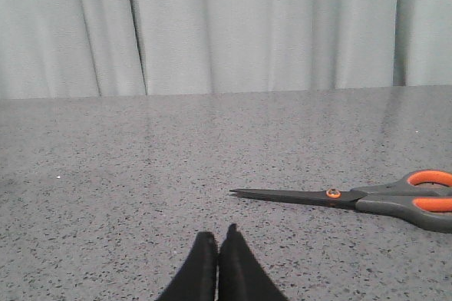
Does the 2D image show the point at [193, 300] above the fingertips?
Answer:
No.
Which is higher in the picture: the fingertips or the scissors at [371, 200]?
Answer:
The scissors at [371, 200].
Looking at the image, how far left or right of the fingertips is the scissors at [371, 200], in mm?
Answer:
Right by 116 mm.
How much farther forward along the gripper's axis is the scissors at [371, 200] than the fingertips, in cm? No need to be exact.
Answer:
15 cm.
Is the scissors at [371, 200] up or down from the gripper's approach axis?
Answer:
Down.
